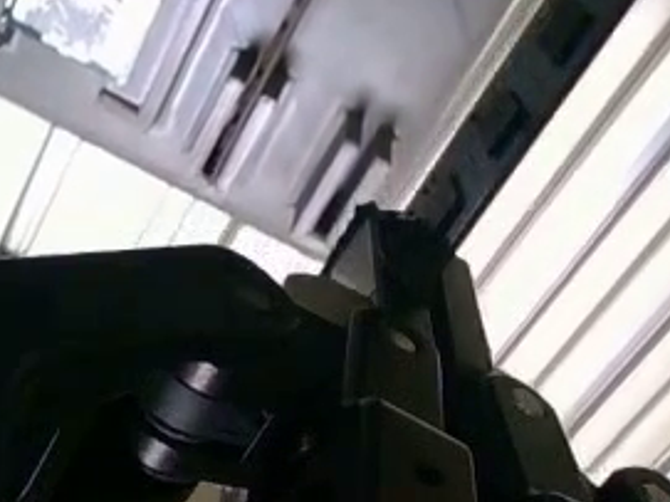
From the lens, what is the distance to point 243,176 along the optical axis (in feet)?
0.984

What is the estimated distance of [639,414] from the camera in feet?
1.117

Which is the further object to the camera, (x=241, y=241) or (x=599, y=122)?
(x=241, y=241)

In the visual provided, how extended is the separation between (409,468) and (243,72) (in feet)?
0.688

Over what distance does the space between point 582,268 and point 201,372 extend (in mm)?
235

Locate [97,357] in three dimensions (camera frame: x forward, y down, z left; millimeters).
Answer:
(91, 10, 22)

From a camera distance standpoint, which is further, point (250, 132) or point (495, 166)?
point (250, 132)

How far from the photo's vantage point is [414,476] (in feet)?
0.293

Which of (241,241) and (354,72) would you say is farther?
(241,241)

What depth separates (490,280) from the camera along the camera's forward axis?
1.052ft

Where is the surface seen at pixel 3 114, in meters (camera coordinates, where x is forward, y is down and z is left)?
(0.307, -0.041, 0.101)

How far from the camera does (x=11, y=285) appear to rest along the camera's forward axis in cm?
9.4

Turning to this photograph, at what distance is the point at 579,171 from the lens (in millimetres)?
302

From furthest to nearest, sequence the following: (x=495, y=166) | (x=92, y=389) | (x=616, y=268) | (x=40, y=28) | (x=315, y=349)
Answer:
(x=616, y=268) → (x=40, y=28) → (x=495, y=166) → (x=315, y=349) → (x=92, y=389)

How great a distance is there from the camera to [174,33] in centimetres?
27.8

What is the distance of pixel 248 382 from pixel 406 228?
5.5 cm

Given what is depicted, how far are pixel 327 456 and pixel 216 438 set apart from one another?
0.015 m

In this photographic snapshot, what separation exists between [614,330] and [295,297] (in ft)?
0.748

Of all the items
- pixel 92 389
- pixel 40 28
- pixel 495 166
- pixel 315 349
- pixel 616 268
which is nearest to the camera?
pixel 92 389

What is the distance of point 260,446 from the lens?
10.9 centimetres

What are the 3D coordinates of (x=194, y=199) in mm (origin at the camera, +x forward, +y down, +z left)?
(315, -16, 44)

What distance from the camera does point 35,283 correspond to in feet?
0.314

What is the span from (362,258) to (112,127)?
0.168 metres
